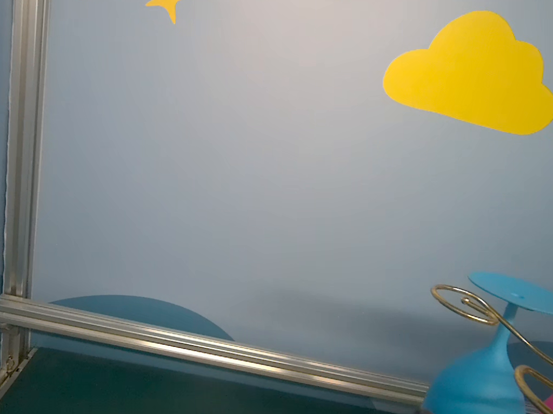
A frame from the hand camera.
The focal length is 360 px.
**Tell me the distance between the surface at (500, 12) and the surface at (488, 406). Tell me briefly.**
A string stretched from the surface at (500, 12) to the surface at (488, 406) would measure 45.5 cm.

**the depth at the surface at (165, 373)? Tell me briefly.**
The distance from the camera to the surface at (165, 373) is 55.3 cm.

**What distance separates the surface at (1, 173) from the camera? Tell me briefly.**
Along the camera's viewing axis, the surface at (1, 173) is 46.2 cm out.

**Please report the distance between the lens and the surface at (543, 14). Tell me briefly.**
The depth of the surface at (543, 14) is 54.7 cm.

